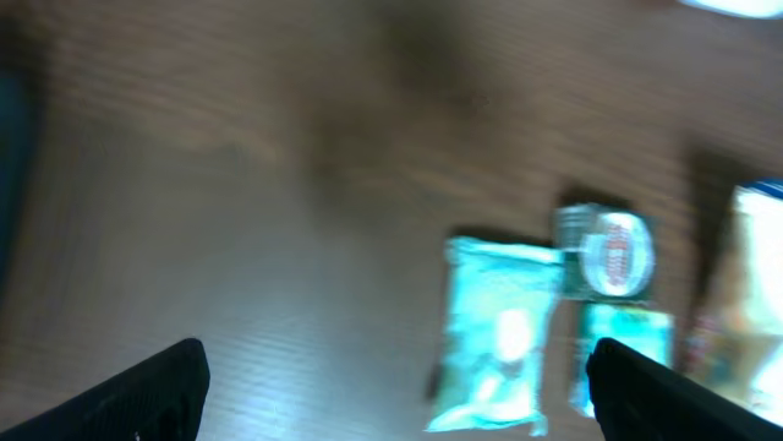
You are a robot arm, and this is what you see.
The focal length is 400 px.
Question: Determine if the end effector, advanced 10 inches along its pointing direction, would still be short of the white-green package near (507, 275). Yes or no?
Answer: No.

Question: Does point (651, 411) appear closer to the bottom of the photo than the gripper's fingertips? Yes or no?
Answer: Yes.

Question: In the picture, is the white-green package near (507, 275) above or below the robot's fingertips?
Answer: Above.

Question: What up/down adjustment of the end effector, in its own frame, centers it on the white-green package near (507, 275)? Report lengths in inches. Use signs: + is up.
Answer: -3

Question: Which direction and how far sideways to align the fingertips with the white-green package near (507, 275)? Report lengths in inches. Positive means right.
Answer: 3

